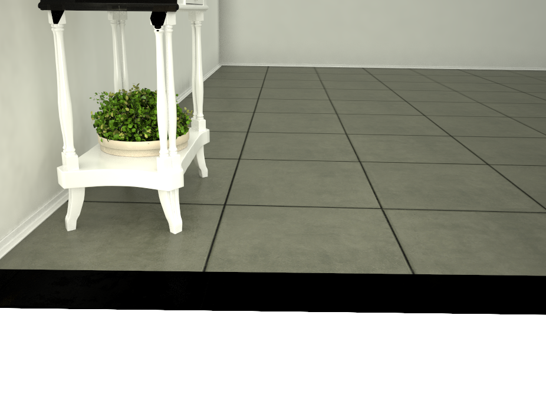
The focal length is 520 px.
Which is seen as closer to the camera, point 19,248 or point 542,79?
point 19,248

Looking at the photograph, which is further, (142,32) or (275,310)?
(142,32)

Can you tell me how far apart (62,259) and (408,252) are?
3.38 feet

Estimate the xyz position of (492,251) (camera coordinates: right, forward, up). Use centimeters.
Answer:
(68, 163, -14)

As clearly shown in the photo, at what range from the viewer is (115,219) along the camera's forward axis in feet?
5.95

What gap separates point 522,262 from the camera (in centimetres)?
157

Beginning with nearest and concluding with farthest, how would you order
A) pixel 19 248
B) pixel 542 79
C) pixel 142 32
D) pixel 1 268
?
pixel 1 268 → pixel 19 248 → pixel 142 32 → pixel 542 79

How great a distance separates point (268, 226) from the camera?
177cm

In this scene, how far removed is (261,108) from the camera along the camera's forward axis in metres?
3.81

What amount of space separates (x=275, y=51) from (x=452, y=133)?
12.7 feet

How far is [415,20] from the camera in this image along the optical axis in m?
6.35

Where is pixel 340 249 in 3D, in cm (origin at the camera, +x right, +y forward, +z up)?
(21, 162, -14)

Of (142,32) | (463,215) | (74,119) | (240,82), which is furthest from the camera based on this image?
(240,82)

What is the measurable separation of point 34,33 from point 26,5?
0.10 metres

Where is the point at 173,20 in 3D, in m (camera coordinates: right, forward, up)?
(-0.30, 1.50, 0.55)

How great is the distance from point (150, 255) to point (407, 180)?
47.5 inches

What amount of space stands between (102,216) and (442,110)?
281 centimetres

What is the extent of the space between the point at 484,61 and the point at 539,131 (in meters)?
3.73

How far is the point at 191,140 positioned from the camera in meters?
2.01

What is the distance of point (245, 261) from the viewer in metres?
1.54

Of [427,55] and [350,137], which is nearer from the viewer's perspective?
[350,137]

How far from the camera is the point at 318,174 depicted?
7.61 ft

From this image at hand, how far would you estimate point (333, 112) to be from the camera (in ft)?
12.1
